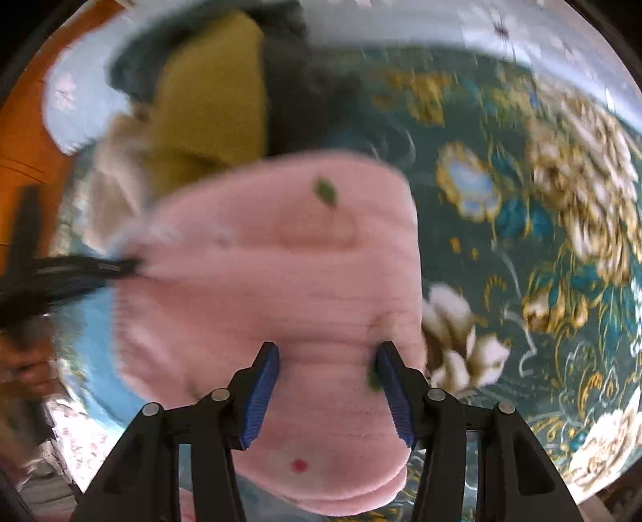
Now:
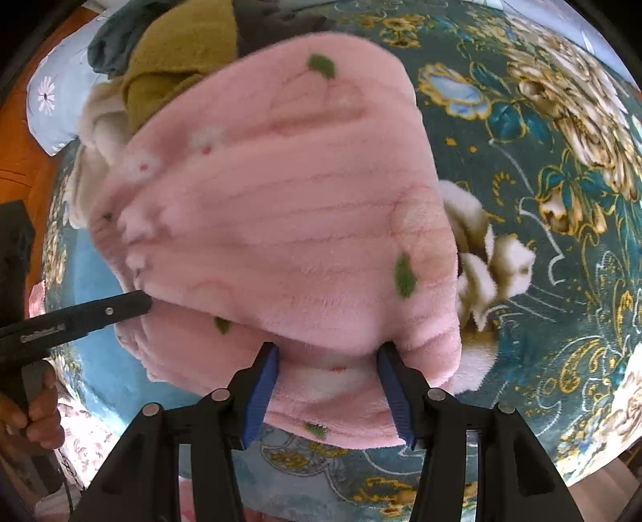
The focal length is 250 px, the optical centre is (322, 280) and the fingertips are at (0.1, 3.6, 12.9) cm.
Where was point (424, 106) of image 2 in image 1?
[438, 205]
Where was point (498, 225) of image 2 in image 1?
[481, 327]
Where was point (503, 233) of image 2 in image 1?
[484, 335]
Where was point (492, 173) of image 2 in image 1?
[487, 277]
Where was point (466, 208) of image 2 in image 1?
[455, 312]
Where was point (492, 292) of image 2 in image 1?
[464, 381]
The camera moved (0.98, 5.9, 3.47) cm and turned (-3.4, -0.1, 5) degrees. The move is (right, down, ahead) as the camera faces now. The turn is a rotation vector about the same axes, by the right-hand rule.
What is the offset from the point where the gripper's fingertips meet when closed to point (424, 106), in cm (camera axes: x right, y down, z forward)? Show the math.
Same point in image 1: (438, 205)
Lens distortion: too large to triangulate
Depth by eye ≈ 16.4 cm
Right of the camera ≈ 8.9 cm
Down from the camera ≈ -15.2 cm
Offset = (right, down, depth) − fingertips = (8.9, -15.2, 16.4) − (0.1, 3.6, 12.9) = (8.8, -18.8, 3.5) cm
Between the fingers? no
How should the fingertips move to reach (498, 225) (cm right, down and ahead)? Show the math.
Same point in image 1: (481, 327)
Lens distortion: too large to triangulate
Depth by eye ≈ 14.9 cm
Right of the camera ≈ 13.3 cm
Down from the camera ≈ -4.2 cm
Offset = (right, down, depth) − fingertips = (13.3, -4.2, 14.9) − (0.1, 3.6, 12.9) = (13.2, -7.8, 2.0) cm
Between the fingers? no
